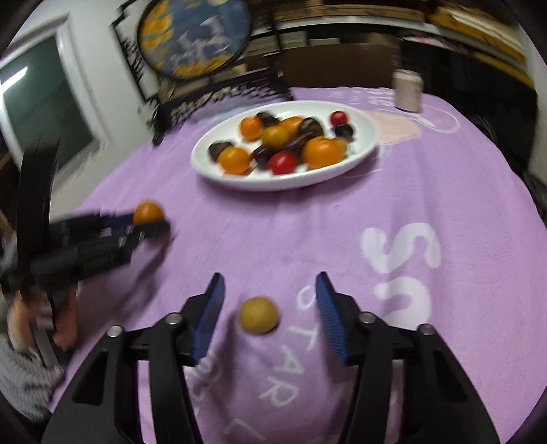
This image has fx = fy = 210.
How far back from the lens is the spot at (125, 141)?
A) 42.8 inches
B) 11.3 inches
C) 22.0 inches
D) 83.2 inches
A
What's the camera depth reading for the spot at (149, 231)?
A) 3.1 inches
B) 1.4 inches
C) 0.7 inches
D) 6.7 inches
D
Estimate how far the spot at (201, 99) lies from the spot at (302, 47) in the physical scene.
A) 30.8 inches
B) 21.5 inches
A
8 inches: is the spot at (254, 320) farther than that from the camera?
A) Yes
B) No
B
